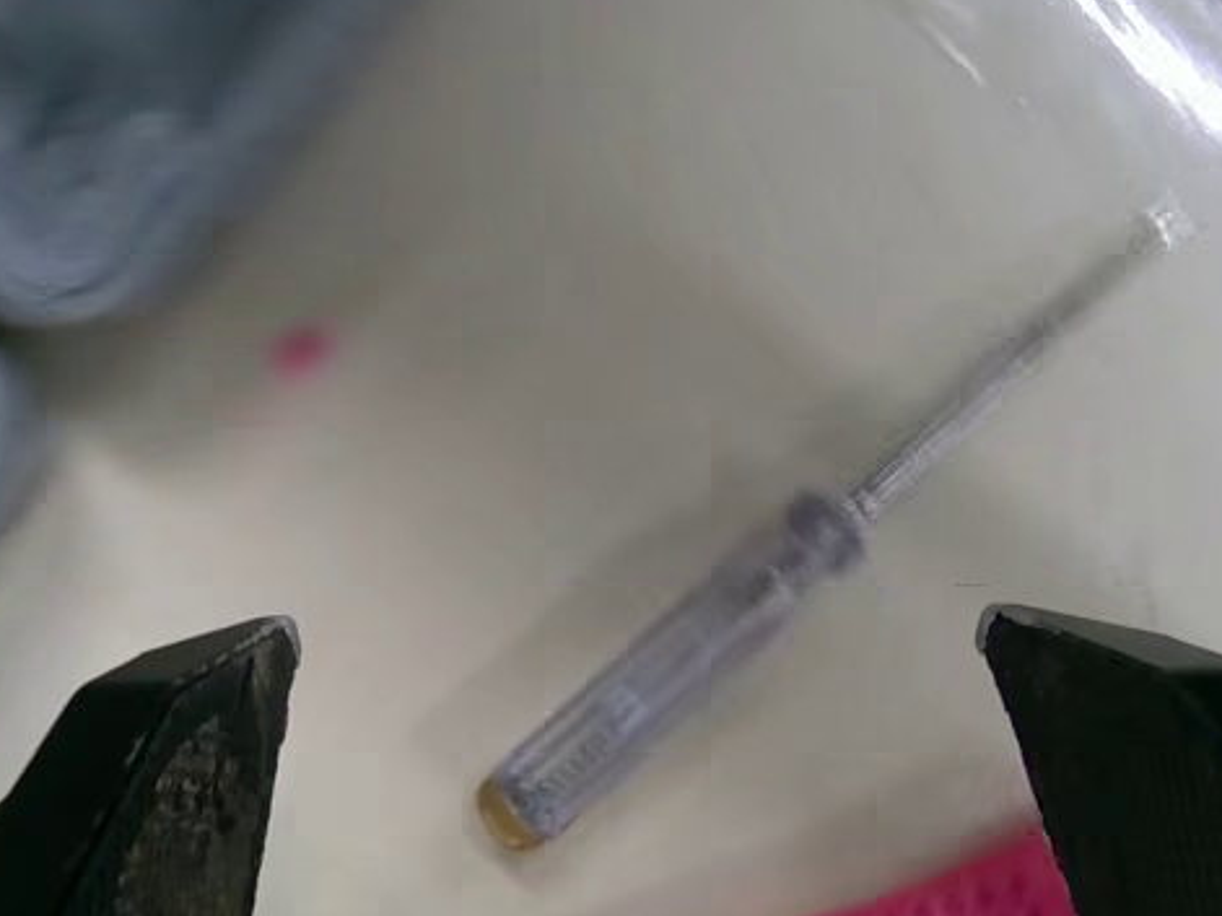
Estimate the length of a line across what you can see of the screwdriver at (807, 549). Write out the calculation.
Actual size: about 13.5 cm
Opposite edges: (492, 835), (1181, 212)
Size in the image = sqrt((1181 - 492)^2 + (835 - 212)^2) = 929 px
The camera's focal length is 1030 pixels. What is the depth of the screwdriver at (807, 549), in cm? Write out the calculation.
Distance = focal length * actual size / size in the image = 1030 * 13.5 / 929 = 15.0 cm
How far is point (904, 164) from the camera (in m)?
0.145
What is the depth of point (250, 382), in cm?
15.0
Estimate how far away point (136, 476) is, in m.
0.152
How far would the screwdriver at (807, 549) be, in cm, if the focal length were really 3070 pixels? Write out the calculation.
Distance = focal length * actual size / size in the image = 3070 * 13.5 / 929 = 44.6 cm
